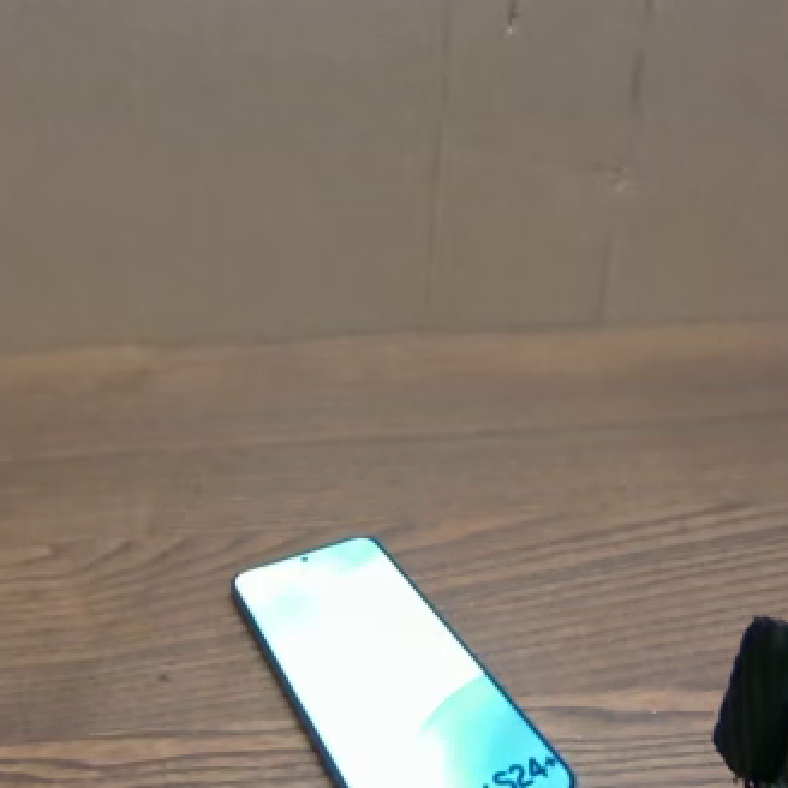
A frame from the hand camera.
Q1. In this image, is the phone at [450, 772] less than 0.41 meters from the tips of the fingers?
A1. Yes.

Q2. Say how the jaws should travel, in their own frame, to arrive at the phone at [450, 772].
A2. Right by 0.045 meters, down by 0.151 meters and forward by 0.120 meters.

